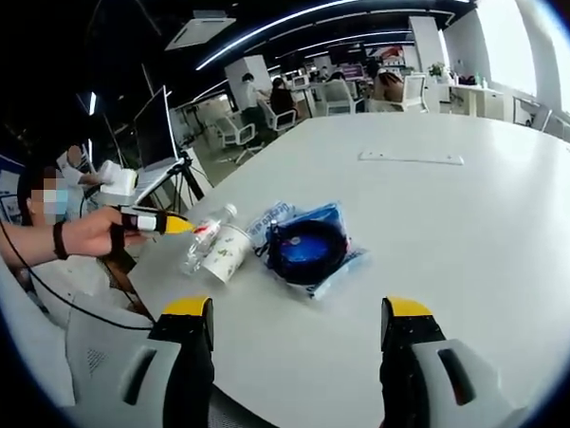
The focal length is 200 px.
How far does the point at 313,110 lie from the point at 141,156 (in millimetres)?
3789

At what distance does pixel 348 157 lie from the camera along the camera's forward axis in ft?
1.733

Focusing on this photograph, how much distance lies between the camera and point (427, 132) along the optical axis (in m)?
0.525

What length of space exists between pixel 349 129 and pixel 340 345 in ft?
2.518

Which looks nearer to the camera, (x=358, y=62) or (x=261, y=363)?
(x=261, y=363)

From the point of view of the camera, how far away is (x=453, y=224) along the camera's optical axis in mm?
235

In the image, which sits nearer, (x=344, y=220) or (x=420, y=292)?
(x=420, y=292)

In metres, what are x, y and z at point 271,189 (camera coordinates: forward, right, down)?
(0.509, -0.034, -0.063)

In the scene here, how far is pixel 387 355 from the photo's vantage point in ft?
0.214

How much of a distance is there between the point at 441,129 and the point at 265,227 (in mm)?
710

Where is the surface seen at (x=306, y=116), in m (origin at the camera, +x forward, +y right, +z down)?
(3.559, 0.414, -1.904)

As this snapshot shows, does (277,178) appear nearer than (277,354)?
No

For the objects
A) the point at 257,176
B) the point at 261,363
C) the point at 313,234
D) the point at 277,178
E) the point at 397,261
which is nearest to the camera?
the point at 261,363

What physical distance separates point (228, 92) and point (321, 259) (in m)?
5.683

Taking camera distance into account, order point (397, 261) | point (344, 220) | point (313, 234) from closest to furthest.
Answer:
1. point (397, 261)
2. point (313, 234)
3. point (344, 220)

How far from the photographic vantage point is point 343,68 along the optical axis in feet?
8.298

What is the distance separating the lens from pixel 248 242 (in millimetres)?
312

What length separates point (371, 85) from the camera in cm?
214.6

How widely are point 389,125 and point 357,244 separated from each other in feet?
2.056

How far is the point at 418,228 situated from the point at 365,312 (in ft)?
0.529

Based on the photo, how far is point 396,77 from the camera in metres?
1.714

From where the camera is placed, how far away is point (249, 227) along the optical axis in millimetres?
376

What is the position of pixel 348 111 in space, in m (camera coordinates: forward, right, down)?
(2.278, 0.821, -1.339)
